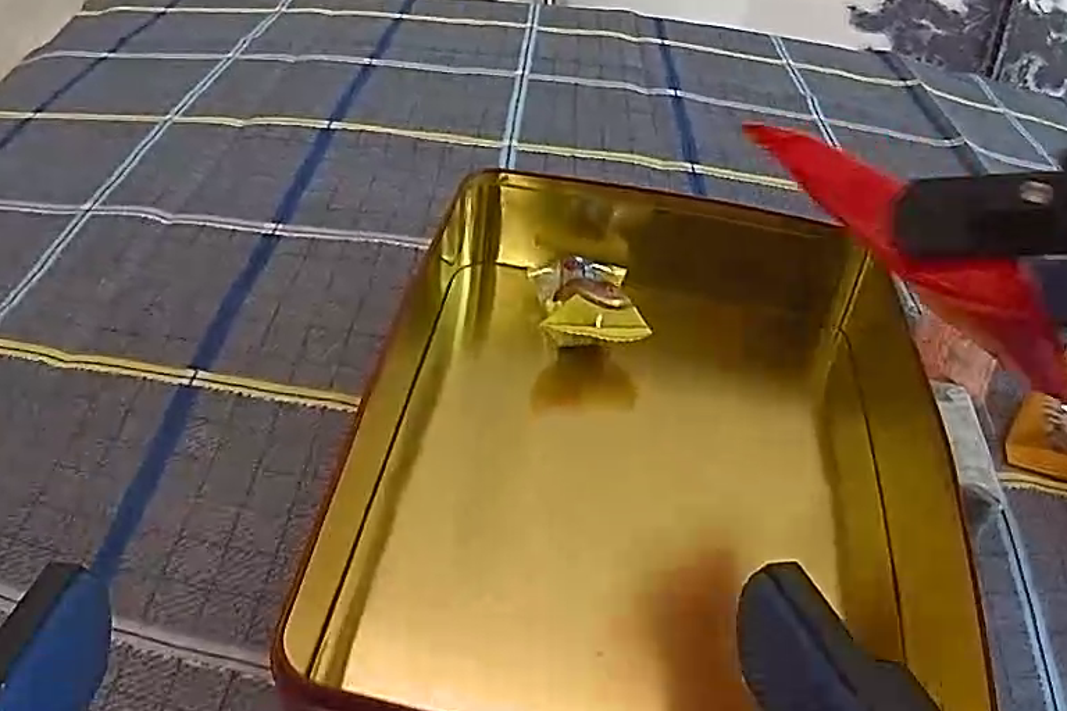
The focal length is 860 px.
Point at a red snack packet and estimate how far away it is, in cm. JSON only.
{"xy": [989, 299], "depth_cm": 15.8}
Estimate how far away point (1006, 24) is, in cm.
71.9
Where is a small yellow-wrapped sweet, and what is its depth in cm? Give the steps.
Pixel: (581, 292)
Edge pixels: (581, 257), (598, 343)
Apparent span = sqrt((598 - 581)^2 + (343 - 257)^2) = 88 px
Real span: about 3.5 cm
Depth = focal length * real span / apparent span = 860 * 3.5 / 88 = 34.2 cm
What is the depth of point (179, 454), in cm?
28.7
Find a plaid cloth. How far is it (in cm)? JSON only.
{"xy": [102, 324], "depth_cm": 34.3}
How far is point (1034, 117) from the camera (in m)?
0.58
